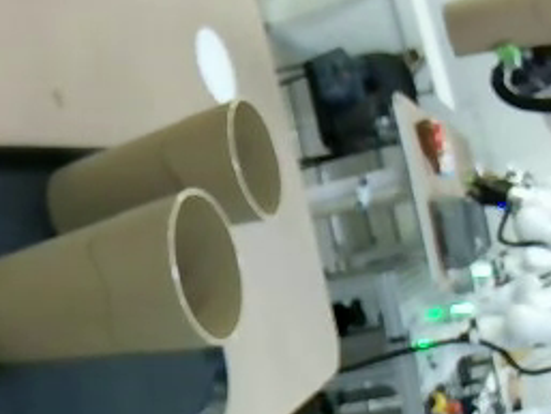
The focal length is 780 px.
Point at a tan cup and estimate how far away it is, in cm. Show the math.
Position in the image: (144, 279)
Endpoints: (81, 230), (126, 353)
Apparent size = √((126 − 81)² + (353 − 230)²) = 131 px
Actual size ≈ 7.1 cm
Distance from the camera = focal length × actual size ÷ apparent size = 780 × 7.1 ÷ 131 = 42.3 cm
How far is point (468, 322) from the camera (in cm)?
238.7
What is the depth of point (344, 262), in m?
3.030
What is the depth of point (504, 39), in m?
0.818
